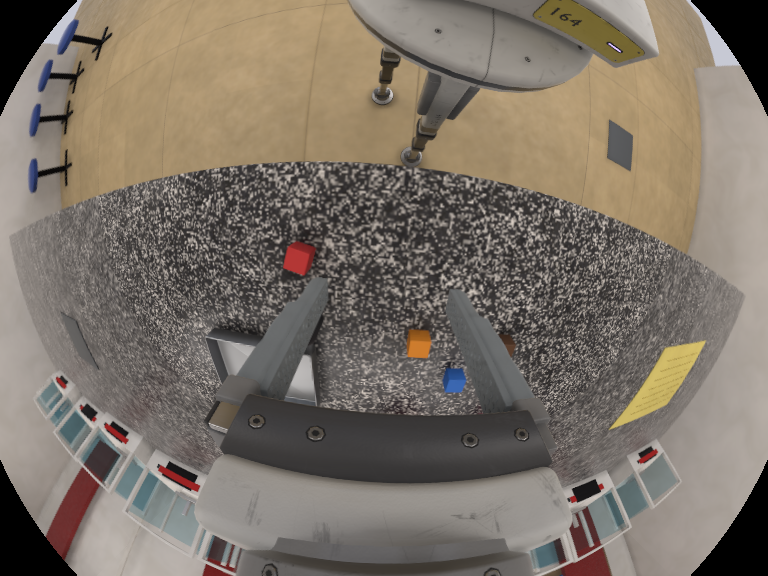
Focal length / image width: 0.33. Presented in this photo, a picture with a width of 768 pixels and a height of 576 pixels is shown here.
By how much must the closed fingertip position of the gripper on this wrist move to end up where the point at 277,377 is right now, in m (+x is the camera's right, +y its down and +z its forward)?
(-0.041, 0.028, -0.086)

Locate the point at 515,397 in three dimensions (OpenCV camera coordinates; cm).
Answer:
(4.7, 3.9, 7.6)

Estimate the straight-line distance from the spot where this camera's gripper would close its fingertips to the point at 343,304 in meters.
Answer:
0.229

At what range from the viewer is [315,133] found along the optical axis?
1.000 metres

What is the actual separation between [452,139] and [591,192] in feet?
2.923

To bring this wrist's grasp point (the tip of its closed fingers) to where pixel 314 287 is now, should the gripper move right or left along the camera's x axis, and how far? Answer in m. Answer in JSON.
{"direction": "left", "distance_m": 0.044}

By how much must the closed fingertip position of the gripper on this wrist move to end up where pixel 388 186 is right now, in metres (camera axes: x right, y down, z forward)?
(0.003, -0.138, 0.146)

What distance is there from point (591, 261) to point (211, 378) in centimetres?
83.7

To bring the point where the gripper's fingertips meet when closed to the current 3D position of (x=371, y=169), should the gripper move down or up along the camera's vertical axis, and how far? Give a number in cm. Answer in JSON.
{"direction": "up", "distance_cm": 15.9}

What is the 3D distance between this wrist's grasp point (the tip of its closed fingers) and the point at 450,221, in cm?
20.8

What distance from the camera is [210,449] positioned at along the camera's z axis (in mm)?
669

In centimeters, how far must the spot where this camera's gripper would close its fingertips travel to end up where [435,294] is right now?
22.2

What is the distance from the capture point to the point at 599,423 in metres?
0.574

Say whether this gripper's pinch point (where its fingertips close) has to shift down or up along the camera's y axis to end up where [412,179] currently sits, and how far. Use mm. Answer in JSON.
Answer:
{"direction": "up", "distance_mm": 146}

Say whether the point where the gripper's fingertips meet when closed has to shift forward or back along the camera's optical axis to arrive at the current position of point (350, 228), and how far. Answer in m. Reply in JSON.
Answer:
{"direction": "forward", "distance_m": 0.170}

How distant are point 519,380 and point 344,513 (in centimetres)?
8.0

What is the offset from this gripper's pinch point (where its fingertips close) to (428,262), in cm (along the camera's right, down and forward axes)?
(6.1, -4.1, 18.8)

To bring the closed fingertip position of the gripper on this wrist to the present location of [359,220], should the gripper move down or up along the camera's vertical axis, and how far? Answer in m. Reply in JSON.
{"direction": "up", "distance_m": 0.096}

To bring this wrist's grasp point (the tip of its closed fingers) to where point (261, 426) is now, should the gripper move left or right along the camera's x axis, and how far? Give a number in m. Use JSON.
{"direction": "left", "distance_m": 0.032}

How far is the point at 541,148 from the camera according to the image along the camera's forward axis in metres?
0.979
